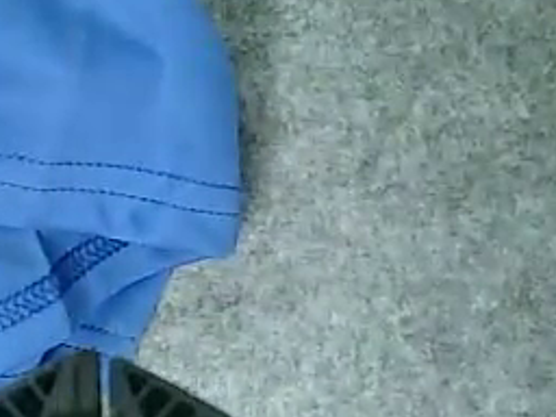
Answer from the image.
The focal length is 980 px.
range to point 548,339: 27 cm
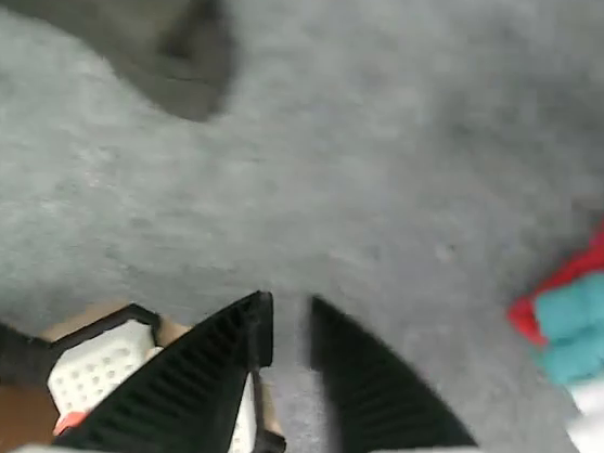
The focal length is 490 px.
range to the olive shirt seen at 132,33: 17 cm
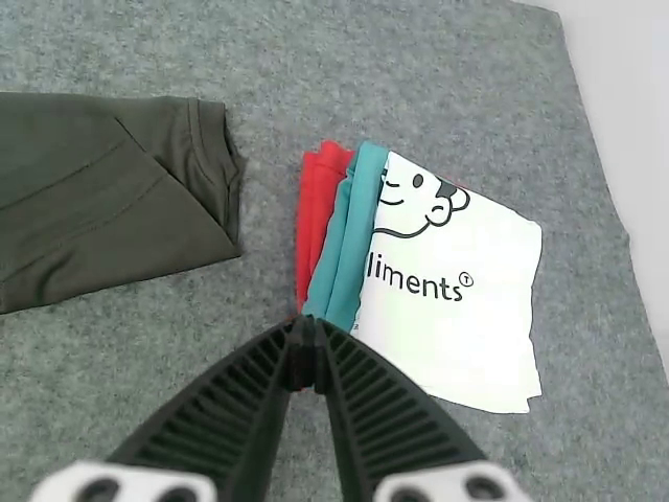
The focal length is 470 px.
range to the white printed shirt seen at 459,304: 34 cm
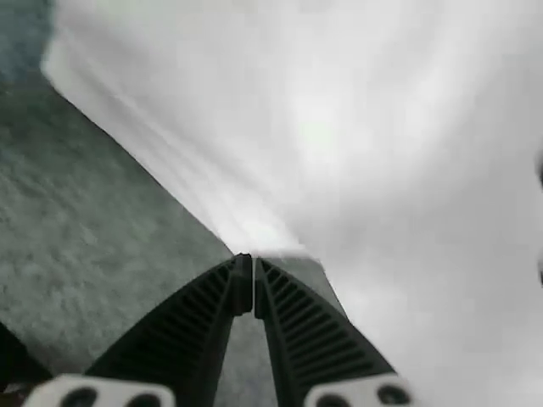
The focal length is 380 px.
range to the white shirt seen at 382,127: 16 cm
